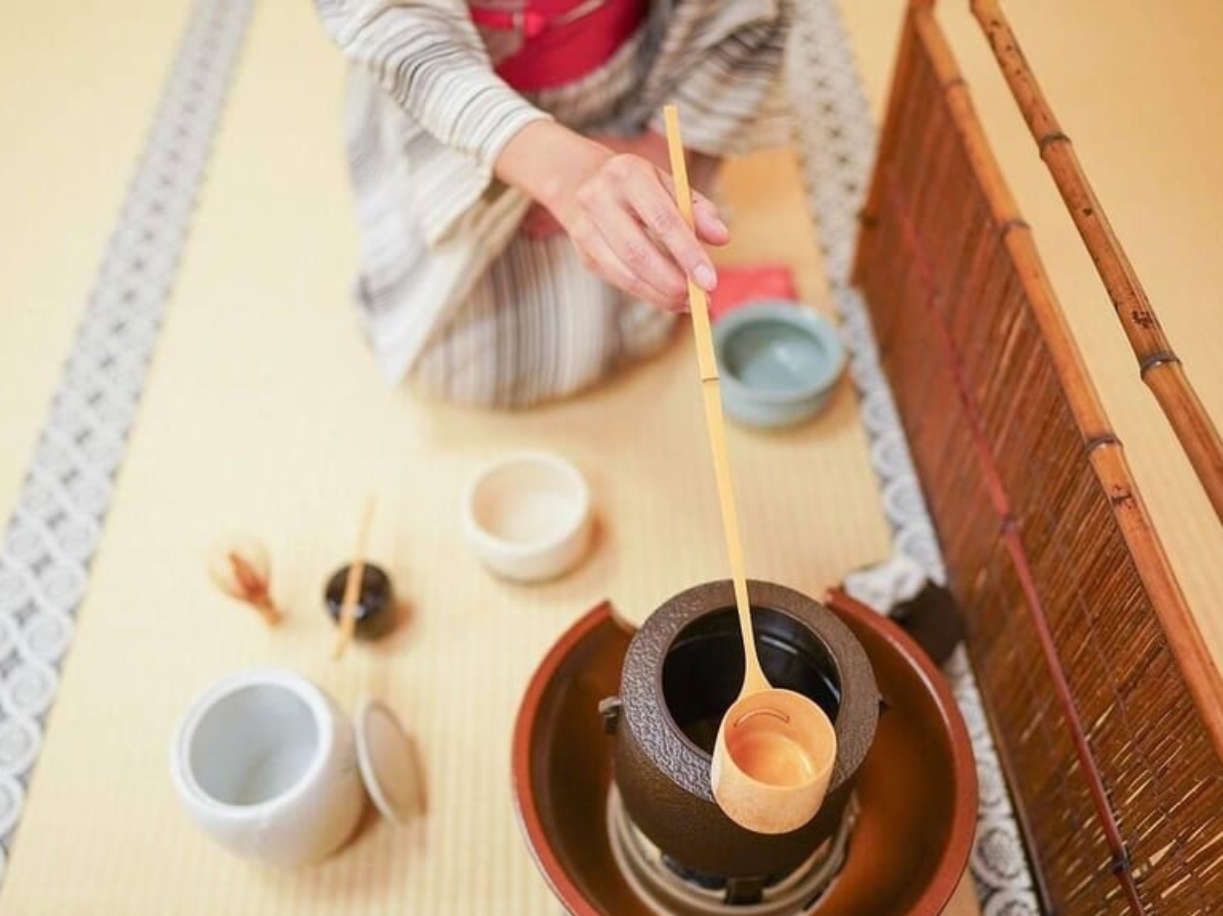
<question>I want to know how far the ladle handle is from the camera. Use m. Leave out the unit.</question>
<answer>0.86</answer>
<question>I want to know how far the ceramic jar lid is from the camera. Use m. Leave out the unit.</question>
<answer>1.12</answer>
<question>I want to know how far the pale blue tea bowl seen at column 776, row 363 is from the camera. Use m. Leave out the unit.</question>
<answer>1.42</answer>
<question>I want to know how far the point at column 438, row 552 is from the camera. Use m. Leave out the unit.</question>
<answer>1.32</answer>
<question>I want to know how far the point at column 7, row 680 is from the camera. Use m. Leave out the unit.</question>
<answer>1.26</answer>
<question>I want to know how far the point at column 1140, row 464 is from the camera. Use m. Leave out the unit.</question>
<answer>0.92</answer>
<question>please estimate depth for the point at column 270, row 298
Use m. Leave out the unit.</question>
<answer>1.56</answer>
